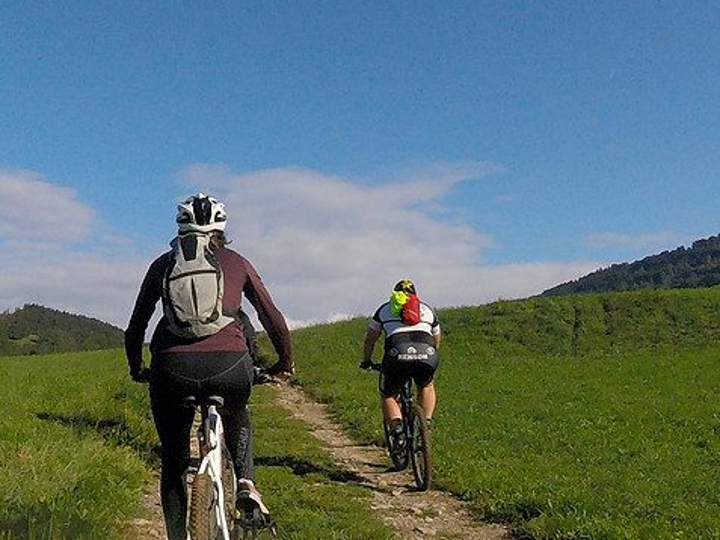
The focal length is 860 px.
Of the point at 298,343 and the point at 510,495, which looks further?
the point at 298,343

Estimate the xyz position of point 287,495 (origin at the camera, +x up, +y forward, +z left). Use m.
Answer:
(-3.00, 11.71, 1.01)

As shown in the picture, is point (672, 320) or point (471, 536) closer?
point (471, 536)

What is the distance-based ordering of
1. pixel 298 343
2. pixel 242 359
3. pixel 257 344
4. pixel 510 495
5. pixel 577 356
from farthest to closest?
pixel 298 343 > pixel 577 356 > pixel 510 495 > pixel 257 344 > pixel 242 359

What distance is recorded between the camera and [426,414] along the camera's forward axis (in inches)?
520

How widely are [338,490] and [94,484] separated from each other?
3695mm

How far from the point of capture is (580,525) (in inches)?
413

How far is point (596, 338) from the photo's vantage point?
131 feet

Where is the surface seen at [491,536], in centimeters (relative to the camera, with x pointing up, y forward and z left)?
(-317, 1074, -153)

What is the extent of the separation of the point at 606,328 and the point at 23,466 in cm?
3474

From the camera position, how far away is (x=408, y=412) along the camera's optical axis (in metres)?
13.6

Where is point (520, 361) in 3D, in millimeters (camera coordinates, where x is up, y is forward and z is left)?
(-3723, 36627, -6512)

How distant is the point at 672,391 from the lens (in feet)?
81.3

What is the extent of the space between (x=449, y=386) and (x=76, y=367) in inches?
733

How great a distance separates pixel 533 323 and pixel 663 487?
30.1 metres

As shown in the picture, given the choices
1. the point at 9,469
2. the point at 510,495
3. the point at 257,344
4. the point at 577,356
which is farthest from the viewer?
the point at 577,356

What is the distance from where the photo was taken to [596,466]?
14.4 metres

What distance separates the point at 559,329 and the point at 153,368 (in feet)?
121

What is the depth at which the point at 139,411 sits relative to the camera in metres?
19.5

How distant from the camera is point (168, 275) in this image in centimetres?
606

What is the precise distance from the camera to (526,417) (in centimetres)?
2042

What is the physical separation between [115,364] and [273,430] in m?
23.5

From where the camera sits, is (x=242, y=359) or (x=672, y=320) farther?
(x=672, y=320)
